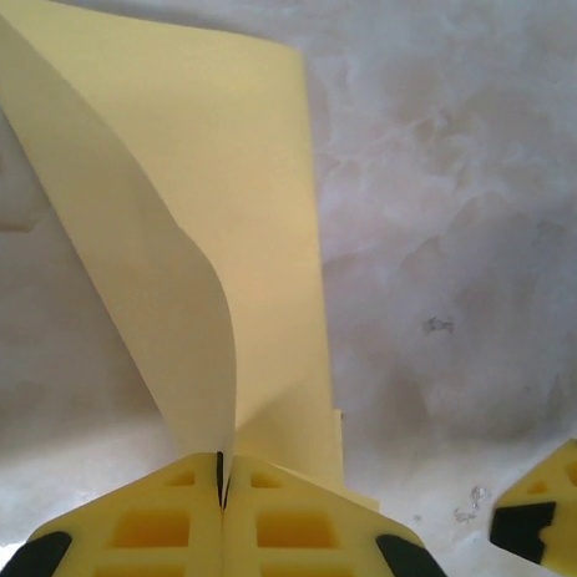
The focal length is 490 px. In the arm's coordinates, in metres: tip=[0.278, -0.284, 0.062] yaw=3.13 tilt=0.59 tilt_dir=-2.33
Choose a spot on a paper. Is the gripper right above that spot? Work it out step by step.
Paper: at (166, 137)
Going straight down, the gripper lands at: (152, 420)
Offset right in the picture ≈ 0.002 m
Offset up in the picture ≈ 0.077 m
Picture right, in the arm's axes = (cos(yaw), sin(yaw)) = (cos(3.13), sin(3.13)) = (-1.000, 0.012)
Picture up, in the arm's axes = (-sin(yaw), cos(yaw)) = (-0.012, -1.000)
Move = offset right × picture right + offset up × picture up = 0.002 × (-1.000, 0.012) + 0.077 × (-0.012, -1.000) = (-0.003, -0.077) m
Goal = tip + move = (0.278, -0.284) + (-0.003, -0.077) = (0.275, -0.361) m
Length of the move = √((-0.003)² + (-0.077)²) = 0.077 m
Lined up (within 0.02 m)? 0.077 ≥ 0.02, so no
